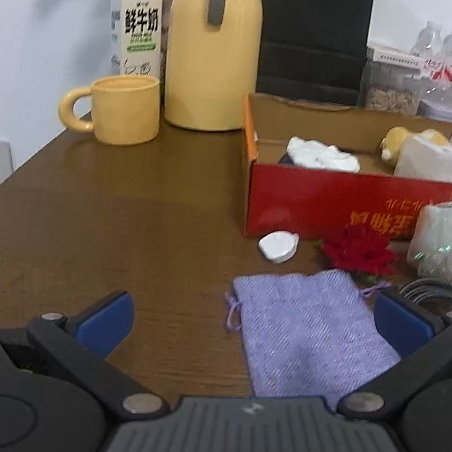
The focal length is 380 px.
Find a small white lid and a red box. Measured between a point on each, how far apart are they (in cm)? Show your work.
Small white lid: at (277, 246), depth ≈ 29.7 cm
Red box: at (308, 203), depth ≈ 30.5 cm
Difference in the image plane ≈ 4.3 cm
Depth difference = 30.5 - 29.7 = 0.8 cm
Distance = √(difference in the image plane² + depth difference²) = √(4.3² + 0.8²) = 4.4 cm
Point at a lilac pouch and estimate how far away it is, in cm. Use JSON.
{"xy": [311, 340], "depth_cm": 22.4}
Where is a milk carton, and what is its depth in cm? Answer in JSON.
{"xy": [136, 4], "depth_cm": 52.7}
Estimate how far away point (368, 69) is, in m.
0.632
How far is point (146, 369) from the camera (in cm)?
19.8
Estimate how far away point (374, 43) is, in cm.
67.5
